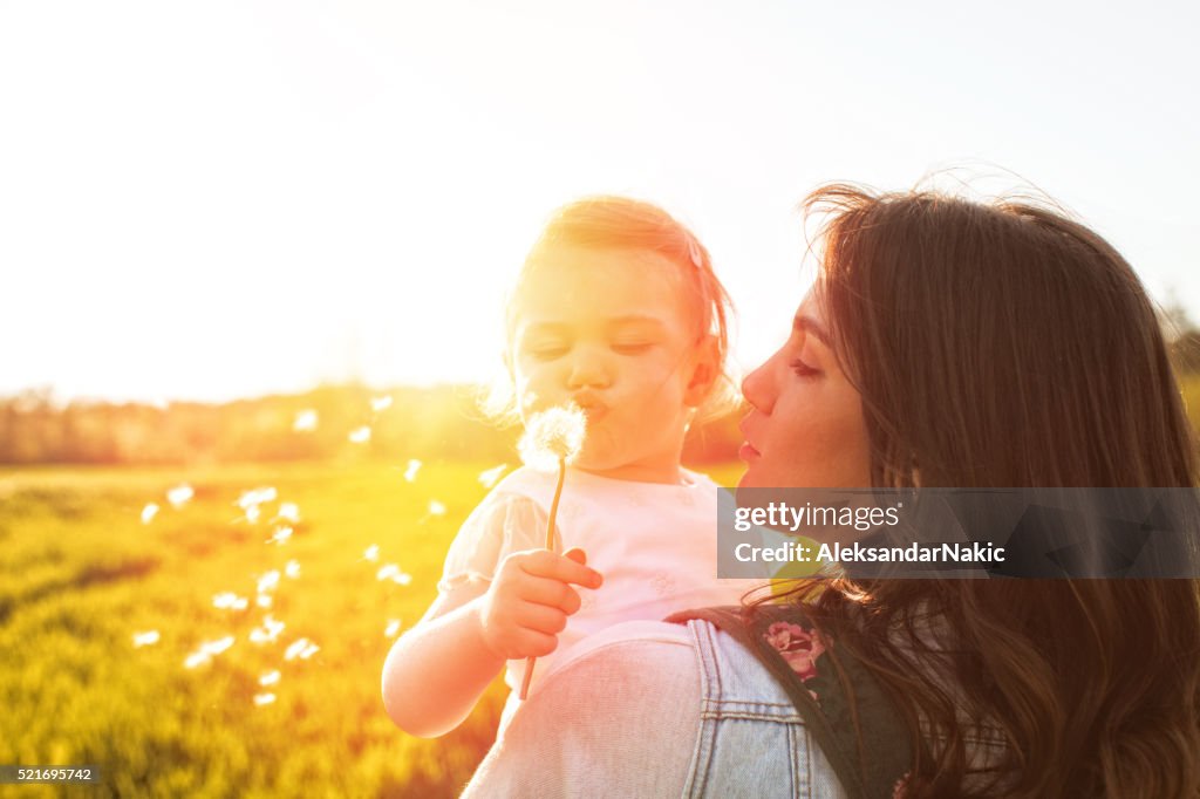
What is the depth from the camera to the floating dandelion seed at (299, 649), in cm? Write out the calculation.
Opposite edges: (285, 660), (313, 642)
Actual size across the line of sight: about 16.5 cm
Apparent size = sqrt((313 - 285)^2 + (660 - 642)^2) = 33 px
Focal length: about 940 px
Distance from the camera = focal length * actual size / apparent size = 940 * 16.5 / 33 = 470.0 cm
